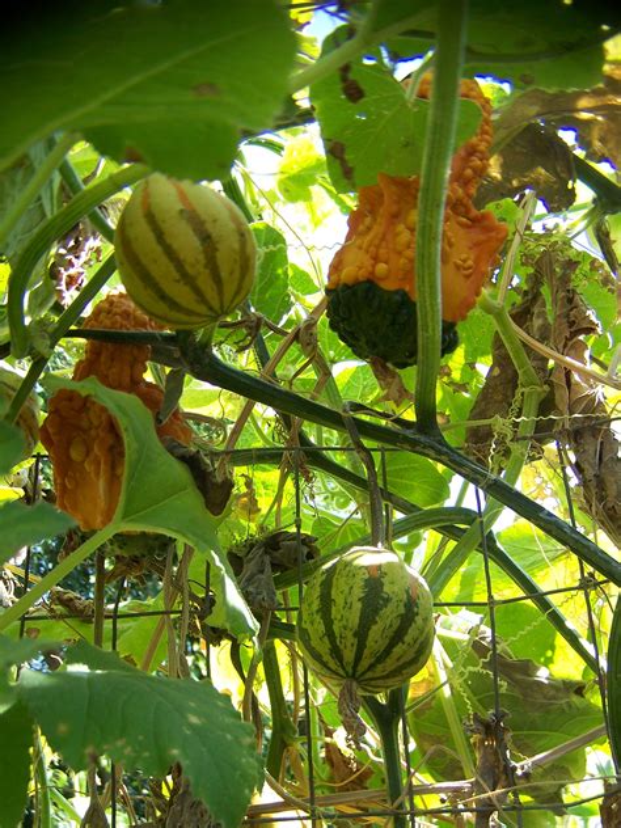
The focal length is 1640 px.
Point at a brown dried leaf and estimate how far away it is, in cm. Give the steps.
Position in the image: (507, 379)
Edges: (478, 460), (544, 253)
Size in the image = √((544 - 478)² + (460 - 253)²) = 217 px
Actual size ≈ 16.1 cm
Distance = focal length · actual size / size in the image = 1640 · 16.1 / 217 = 121.7 cm
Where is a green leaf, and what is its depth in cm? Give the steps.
Position in the image: (163, 494)
Edges: (89, 379), (252, 633)
Size in the image = √((252 - 89)² + (633 - 379)²) = 302 px
Actual size ≈ 17.6 cm
Distance = focal length · actual size / size in the image = 1640 · 17.6 / 302 = 95.6 cm
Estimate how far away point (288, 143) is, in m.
1.36
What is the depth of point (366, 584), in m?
0.95
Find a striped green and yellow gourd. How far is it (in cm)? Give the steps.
Position in the image: (184, 252)
Edges: (144, 180), (219, 317)
Size in the image = √((219 - 144)² + (317 - 180)²) = 156 px
Actual size ≈ 8.8 cm
Distance = focal length · actual size / size in the image = 1640 · 8.8 / 156 = 92.5 cm
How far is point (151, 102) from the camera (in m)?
0.66
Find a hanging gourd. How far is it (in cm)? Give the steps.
Position in the image: (392, 254)
Edges: (358, 354), (489, 105)
Size in the image = √((489 - 358)² + (354 - 105)²) = 281 px
Actual size ≈ 16.9 cm
Distance = focal length · actual size / size in the image = 1640 · 16.9 / 281 = 98.6 cm
